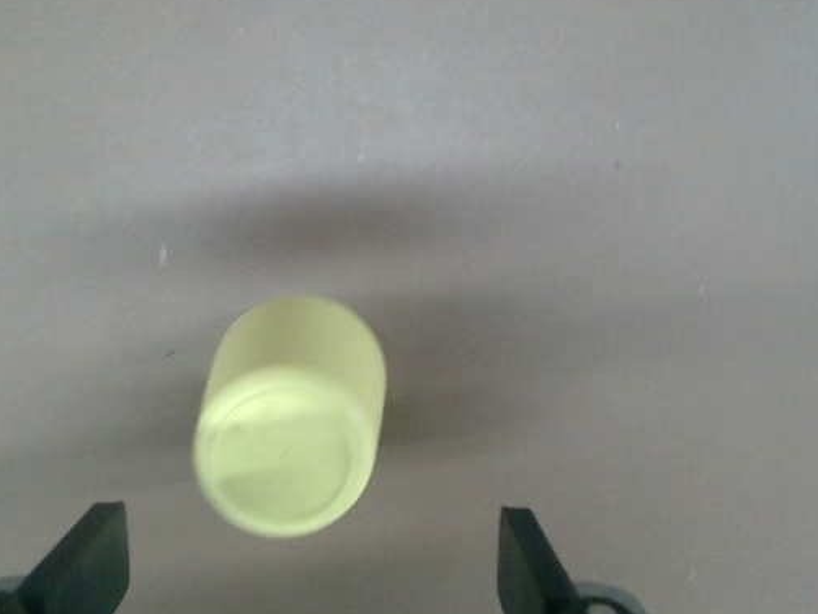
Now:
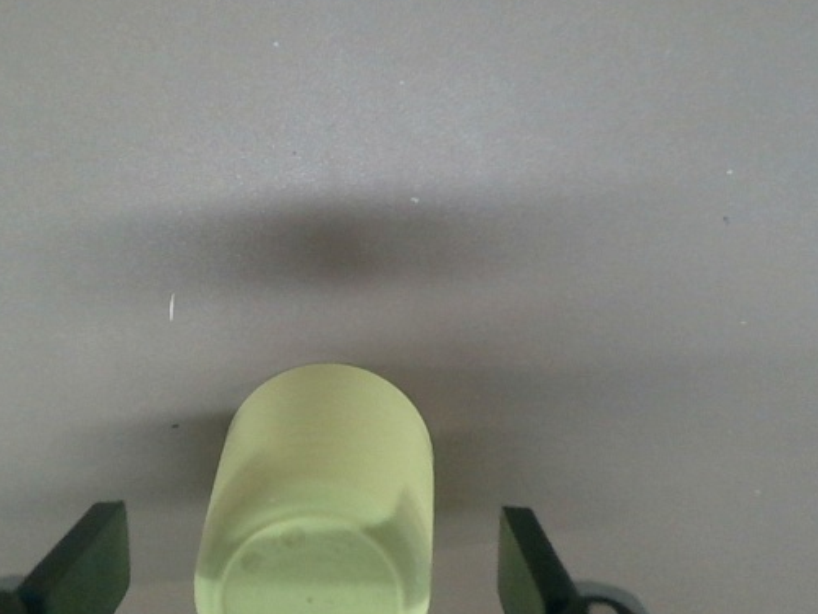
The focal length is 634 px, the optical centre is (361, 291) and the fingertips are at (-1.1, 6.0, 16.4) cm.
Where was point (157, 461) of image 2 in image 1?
[153, 388]
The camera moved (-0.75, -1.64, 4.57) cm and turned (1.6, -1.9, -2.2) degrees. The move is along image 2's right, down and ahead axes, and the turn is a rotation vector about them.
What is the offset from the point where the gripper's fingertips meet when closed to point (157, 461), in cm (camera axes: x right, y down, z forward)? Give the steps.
In image 1: (153, 388)
Lens distortion: small
With the camera's turn undone = (153, 388) rotated by (-1.6, 1.9, 2.2) degrees = (171, 397)
Shift in y = 397 - 461 = -64 px
Pixels from centre = 397 - 291 = 106 px
Depth = (focal length * move down - pixels from centre * move ahead) / shift = (634 * (-1.64) - 106 * 4.57) / (-64) = (-1039.76 - 484.42) / (-64) = -1524.18 / (-64) = 23.8 cm
Right of the camera = (x - centre x) * depth / focal length = (157 - 361) * 23.8 / 634 = -7.7 cm
Down from the camera = (y - centre y) * depth / focal length = (461 - 291) * 23.8 / 634 = 6.4 cm
From the fingertips = (right, down, depth) - fingertips = (-7.7, 6.4, 23.8) - (-1.1, 6.0, 16.4) = (-6.6, 0.4, 7.4) cm
Between the fingers? no
